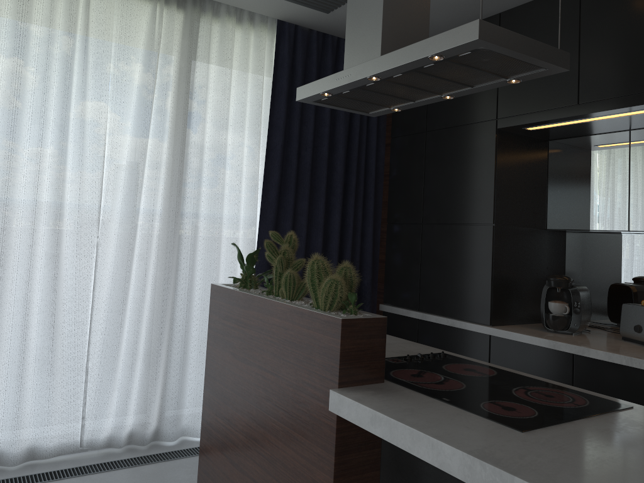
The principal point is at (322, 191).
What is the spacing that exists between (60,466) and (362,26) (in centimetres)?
254

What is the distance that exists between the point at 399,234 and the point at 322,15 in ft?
4.95

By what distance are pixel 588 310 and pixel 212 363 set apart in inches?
78.5

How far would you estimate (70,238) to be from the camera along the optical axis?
290 centimetres

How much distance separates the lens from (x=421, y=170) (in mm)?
3645

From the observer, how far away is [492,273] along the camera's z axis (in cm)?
310

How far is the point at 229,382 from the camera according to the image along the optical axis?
2274mm

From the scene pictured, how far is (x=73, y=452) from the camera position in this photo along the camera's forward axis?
2.91 m

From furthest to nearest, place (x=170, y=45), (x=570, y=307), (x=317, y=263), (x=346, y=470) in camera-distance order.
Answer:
(x=170, y=45) → (x=570, y=307) → (x=317, y=263) → (x=346, y=470)

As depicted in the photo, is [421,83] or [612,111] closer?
[421,83]

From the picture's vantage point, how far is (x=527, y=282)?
3.25 m

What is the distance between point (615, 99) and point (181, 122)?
2.26 m

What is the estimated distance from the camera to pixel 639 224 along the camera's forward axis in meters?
2.91

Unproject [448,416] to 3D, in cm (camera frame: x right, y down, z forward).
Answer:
(33, 58, 144)

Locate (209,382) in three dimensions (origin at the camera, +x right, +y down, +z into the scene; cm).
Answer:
(-49, 84, 244)

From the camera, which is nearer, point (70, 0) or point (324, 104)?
point (324, 104)

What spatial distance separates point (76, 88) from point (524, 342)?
2.68 meters

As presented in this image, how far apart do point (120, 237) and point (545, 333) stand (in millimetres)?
2334

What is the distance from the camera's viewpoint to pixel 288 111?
3.60m

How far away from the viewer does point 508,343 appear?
2.96 meters

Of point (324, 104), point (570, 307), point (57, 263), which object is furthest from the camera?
point (570, 307)

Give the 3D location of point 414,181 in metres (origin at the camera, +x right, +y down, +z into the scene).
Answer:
(0.61, -0.07, 3.69)
